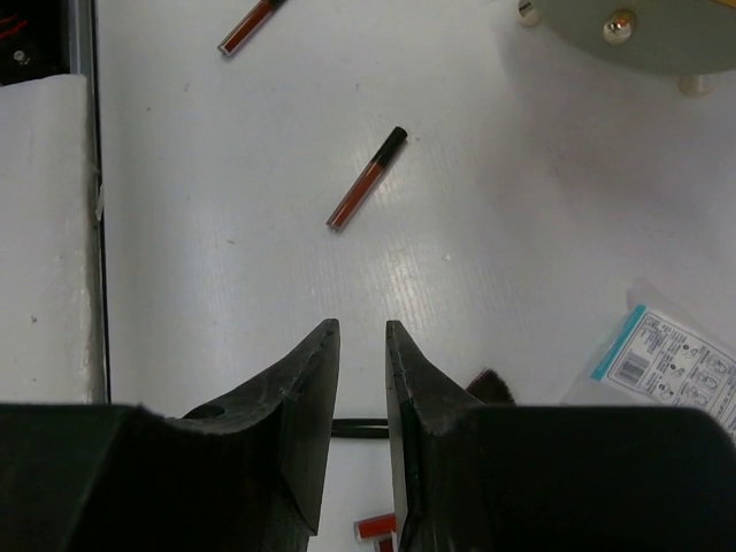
i need the depth for the surface at (616, 397) 29.2 cm
Would you say the surface at (327, 151) sits under 20 cm away from the camera? no
Which is closer to where the photo was taken from, the surface at (319, 105) or the surface at (461, 309)? the surface at (461, 309)
Please tell me the depth of the surface at (699, 147) as seen from the camera. 36.5 cm
how far between the surface at (327, 151) and the surface at (616, 397) 29.0 cm
The surface at (68, 244): more than 30 cm from the lens or not? yes
Measure the surface at (461, 309) to the surface at (319, 105), straight line. 22.0 cm
